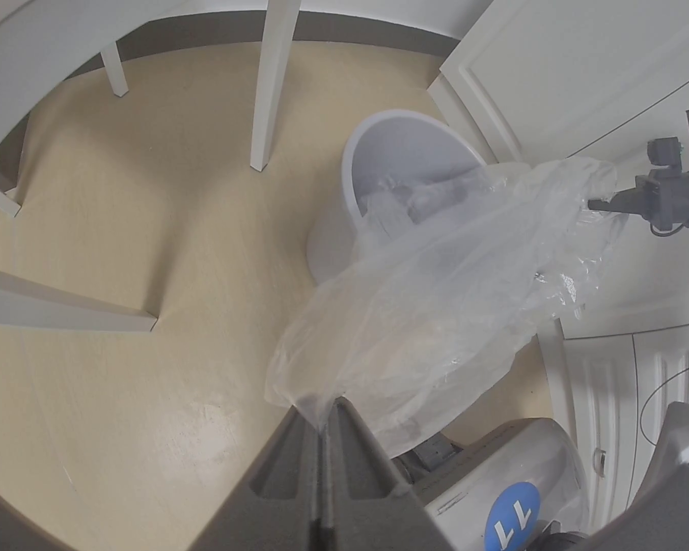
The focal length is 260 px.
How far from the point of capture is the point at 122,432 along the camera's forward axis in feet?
0.94

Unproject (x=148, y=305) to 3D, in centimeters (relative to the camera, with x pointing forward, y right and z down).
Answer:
(33.9, -29.8, 5.0)

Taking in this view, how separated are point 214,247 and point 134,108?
365 millimetres

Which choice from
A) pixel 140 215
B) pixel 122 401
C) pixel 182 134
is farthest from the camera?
pixel 182 134

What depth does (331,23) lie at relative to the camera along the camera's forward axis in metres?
0.54

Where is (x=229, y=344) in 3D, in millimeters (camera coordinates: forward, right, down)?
(377, -176, 108)

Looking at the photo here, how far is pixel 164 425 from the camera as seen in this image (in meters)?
0.32

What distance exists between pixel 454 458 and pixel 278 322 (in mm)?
321

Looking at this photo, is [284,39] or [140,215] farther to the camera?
[140,215]

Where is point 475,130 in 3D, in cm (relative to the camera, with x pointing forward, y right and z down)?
(60.8, 35.6, -37.8)

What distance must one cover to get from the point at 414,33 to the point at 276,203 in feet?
2.57

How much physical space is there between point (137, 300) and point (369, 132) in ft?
1.33

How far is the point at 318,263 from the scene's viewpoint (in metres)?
0.39

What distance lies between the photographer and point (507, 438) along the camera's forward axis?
291mm

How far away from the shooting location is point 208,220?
397 mm

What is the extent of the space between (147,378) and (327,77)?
0.75 m

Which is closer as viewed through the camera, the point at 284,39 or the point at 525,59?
the point at 284,39

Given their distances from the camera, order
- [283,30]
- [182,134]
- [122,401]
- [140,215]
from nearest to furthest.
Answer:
[283,30], [122,401], [140,215], [182,134]

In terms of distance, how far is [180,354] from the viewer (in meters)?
0.35

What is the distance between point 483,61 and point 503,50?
0.06m

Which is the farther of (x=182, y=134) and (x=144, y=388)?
(x=182, y=134)

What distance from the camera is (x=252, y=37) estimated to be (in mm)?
497

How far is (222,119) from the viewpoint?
438 millimetres
